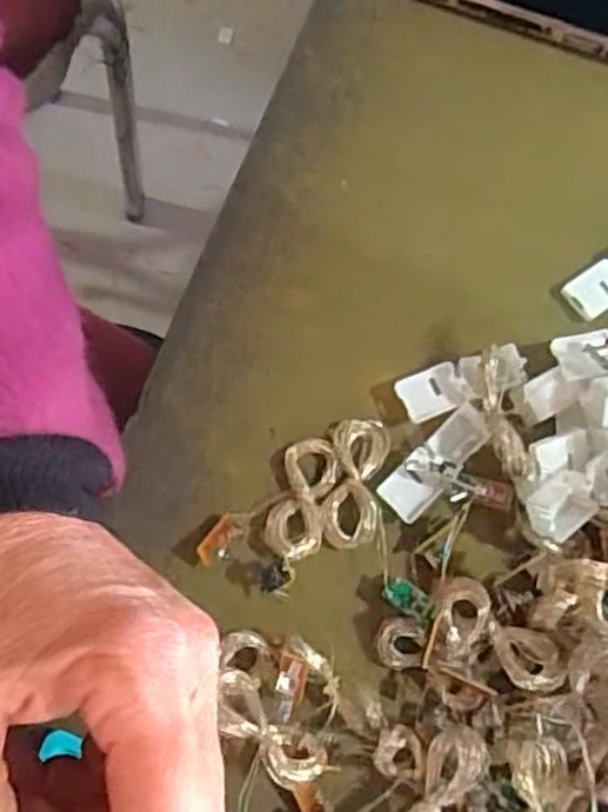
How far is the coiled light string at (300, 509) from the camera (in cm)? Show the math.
Edges: (195, 555), (391, 449)
Physical size ≈ 9.1 cm
Size in pixels = √((391 - 195)² + (555 - 449)²) = 223 px
Focal length ≈ 820 px
Distance = focal length · physical size / size in pixels = 820 · 9.1 / 223 = 33.5 cm
